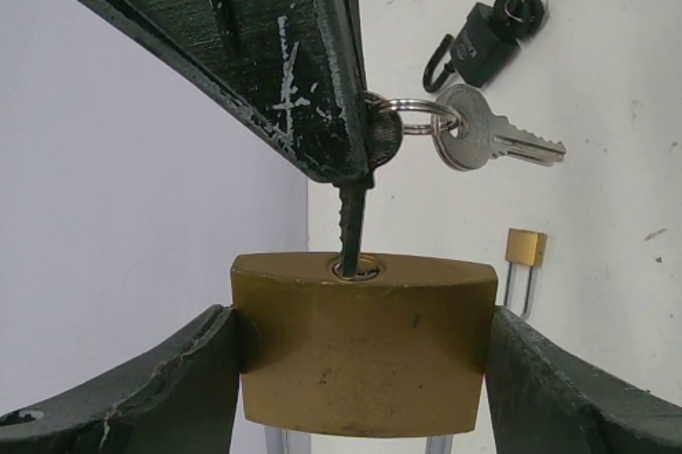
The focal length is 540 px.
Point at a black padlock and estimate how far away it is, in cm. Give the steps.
Position in the image: (484, 47)
Endpoints: (464, 27), (504, 65)
Apparent span = √((504 - 464)² + (65 - 27)²) = 55 px
Actual span ≈ 4.8 cm
Depth = focal length · actual span / apparent span = 540 · 4.8 / 55 = 47.1 cm
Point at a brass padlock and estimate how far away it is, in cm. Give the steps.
Position in the image: (374, 357)
Endpoints: (361, 436), (364, 256)
Apparent span = √((364 - 361)² + (436 - 256)²) = 180 px
Actual span ≈ 4.8 cm
Depth = focal length · actual span / apparent span = 540 · 4.8 / 180 = 14.4 cm
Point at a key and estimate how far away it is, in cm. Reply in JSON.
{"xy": [484, 136], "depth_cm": 12.4}
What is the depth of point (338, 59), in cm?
10.7
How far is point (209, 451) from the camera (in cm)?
11.0
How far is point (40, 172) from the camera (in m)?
0.604
